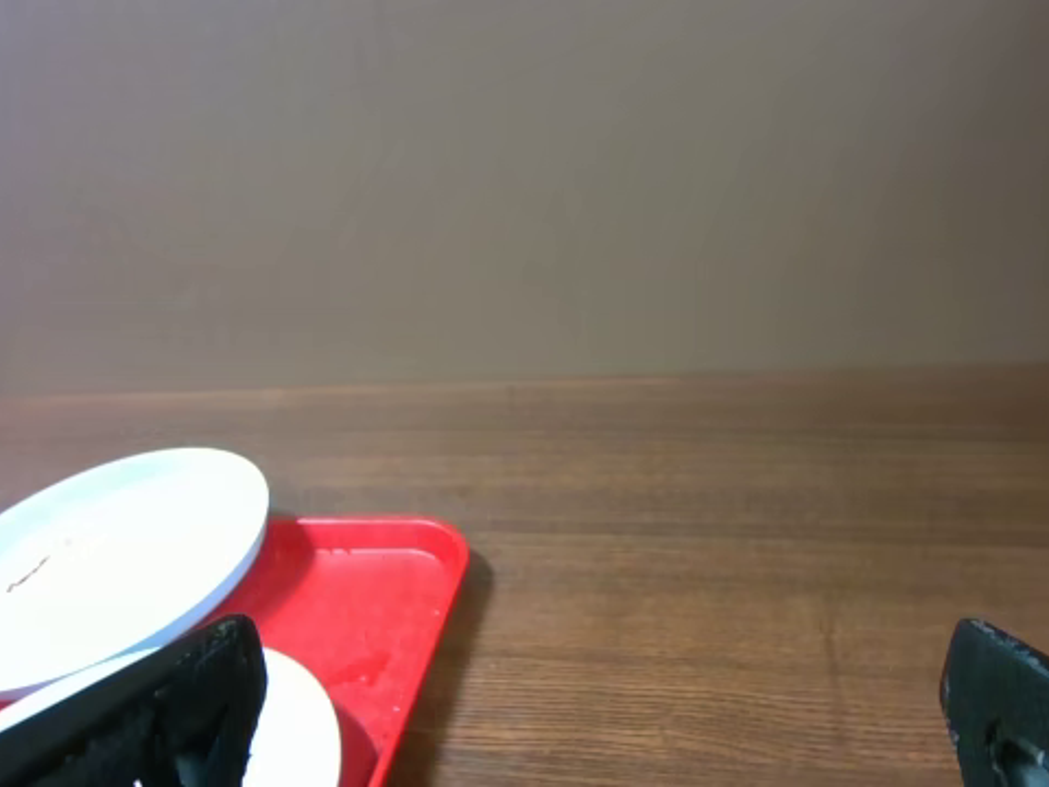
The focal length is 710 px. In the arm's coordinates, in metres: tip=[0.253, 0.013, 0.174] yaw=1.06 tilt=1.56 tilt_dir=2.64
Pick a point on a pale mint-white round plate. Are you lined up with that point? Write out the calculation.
Pale mint-white round plate: at (97, 569)
Where the gripper would land if it went straight down: below the image
Error right in the image ~ -0.313 m
Error up in the image ~ 0.254 m
Image right, in the arm's axes = (cos(yaw), sin(yaw)) = (cos(1.06), sin(1.06)) = (0.489, 0.872)
Image up, in the arm's axes = (-sin(yaw), cos(yaw)) = (-0.872, 0.489)
Move = error right * image right + error up * image up = -0.313 * (0.489, 0.872) + 0.254 * (-0.872, 0.489) = (-0.375, -0.149) m
New position = tip + move = (0.253, 0.013) + (-0.375, -0.149) = (-0.122, -0.136) m
Length of the move = sqrt((-0.375)**2 + (-0.149)**2) = 0.404 m
Lined up (within 0.02 m)? 0.404 >= 0.02, so no
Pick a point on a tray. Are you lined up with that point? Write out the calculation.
Tray: at (344, 593)
Where the gripper would land if it went straight down: below the image
Error right in the image ~ -0.159 m
Error up in the image ~ 0.233 m
Image right, in the arm's axes = (cos(yaw), sin(yaw)) = (cos(1.06), sin(1.06)) = (0.489, 0.872)
Image up, in the arm's axes = (-sin(yaw), cos(yaw)) = (-0.872, 0.489)
Move = error right * image right + error up * image up = -0.159 * (0.489, 0.872) + 0.233 * (-0.872, 0.489) = (-0.281, -0.025) m
New position = tip + move = (0.253, 0.013) + (-0.281, -0.025) = (-0.028, -0.012) m
Length of the move = sqrt((-0.281)**2 + (-0.025)**2) = 0.282 m
Lined up (within 0.02 m)? 0.282 >= 0.02, so no
